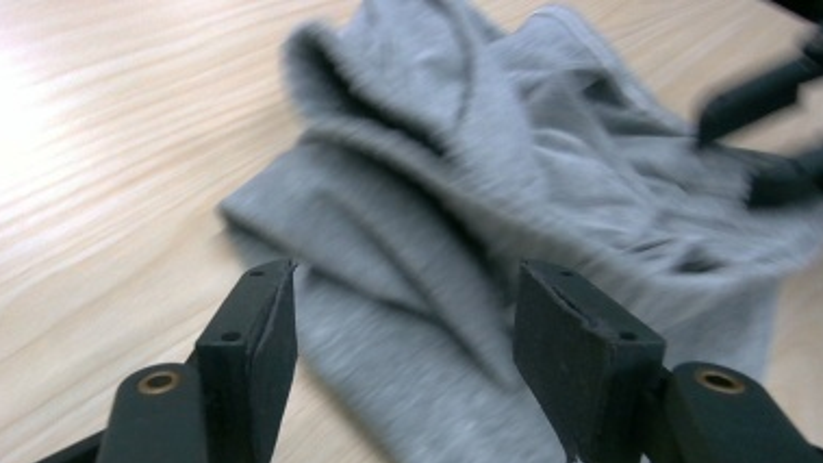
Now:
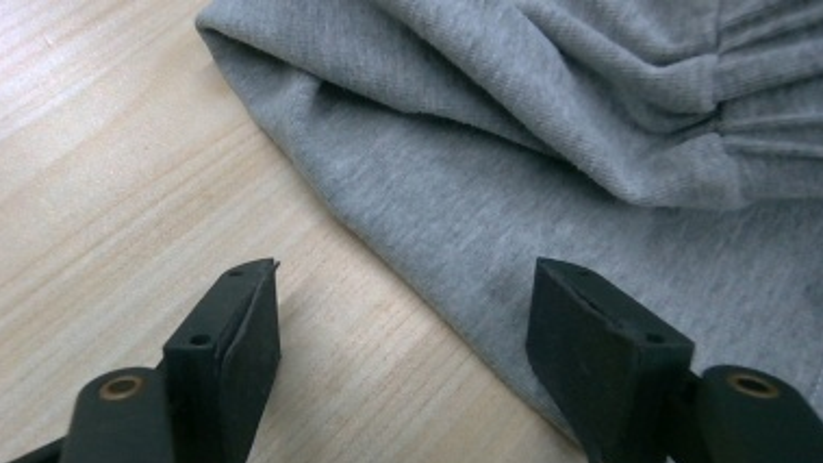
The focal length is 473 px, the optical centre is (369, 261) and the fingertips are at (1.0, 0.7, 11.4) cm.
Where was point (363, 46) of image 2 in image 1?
[347, 248]
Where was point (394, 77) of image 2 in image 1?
[368, 271]
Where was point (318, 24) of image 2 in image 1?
[315, 226]
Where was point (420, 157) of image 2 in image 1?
[382, 332]
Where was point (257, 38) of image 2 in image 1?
[267, 231]
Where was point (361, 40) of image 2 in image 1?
[346, 243]
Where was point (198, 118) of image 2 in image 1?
[208, 277]
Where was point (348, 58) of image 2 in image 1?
[334, 255]
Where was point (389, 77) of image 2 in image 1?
[364, 271]
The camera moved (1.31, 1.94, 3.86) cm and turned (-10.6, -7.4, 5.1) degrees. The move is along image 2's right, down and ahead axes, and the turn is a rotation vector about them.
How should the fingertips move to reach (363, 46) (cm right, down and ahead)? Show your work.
In image 1: (347, 248)
Lens distortion: small
Corrected for the turn = (347, 248) rotated by (10.6, 7.4, -5.1) degrees = (403, 158)
Parallax in y = 158 - 46 = 112 px
Pixels from centre = 158 - 261 = -103 px
Depth = (focal length * move down - pixels from centre * move ahead) / parallax = (473 * 1.94 - (-103) * 3.86) / 112 = (917.62 - (-397.58)) / 112 = 1315.2 / 112 = 11.7 cm
Right of the camera = (x - centre x) * depth / focal length = (363 - 369) * 11.7 / 473 = -0.1 cm
Down from the camera = (y - centre y) * depth / focal length = (46 - 261) * 11.7 / 473 = -5.3 cm
From the fingertips = (right, down, depth) - fingertips = (-0.1, -5.3, 11.7) - (1.0, 0.7, 11.4) = (-1.1, -6.0, 0.3) cm
If I closed now, would that point be between the fingertips? no
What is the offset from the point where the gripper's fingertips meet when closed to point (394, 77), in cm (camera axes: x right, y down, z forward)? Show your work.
In image 1: (368, 271)
Lens distortion: small
Corrected for the turn = (368, 271) rotated by (10.6, 7.4, -5.1) degrees = (427, 180)
Parallax in y = 180 - 77 = 103 px
Pixels from centre = 180 - 261 = -81 px
Depth = (focal length * move down - pixels from centre * move ahead) / parallax = (473 * 1.94 - (-81) * 3.86) / 103 = (917.62 - (-312.66)) / 103 = 1230.28 / 103 = 11.9 cm
Right of the camera = (x - centre x) * depth / focal length = (394 - 369) * 11.9 / 473 = 0.6 cm
Down from the camera = (y - centre y) * depth / focal length = (77 - 261) * 11.9 / 473 = -4.6 cm
From the fingertips = (right, down, depth) - fingertips = (0.6, -4.6, 11.9) - (1.0, 0.7, 11.4) = (-0.4, -5.3, 0.5) cm
If I closed now, would that point be between the fingertips? no
